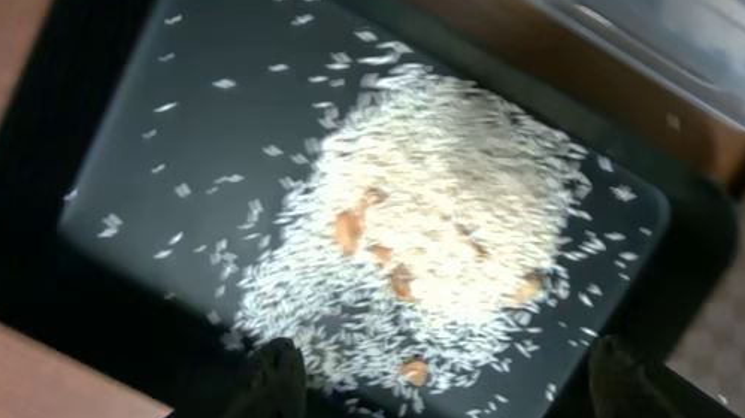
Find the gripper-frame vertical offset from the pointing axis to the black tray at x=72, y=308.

down by 67 millimetres

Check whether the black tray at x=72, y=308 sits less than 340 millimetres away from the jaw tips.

yes

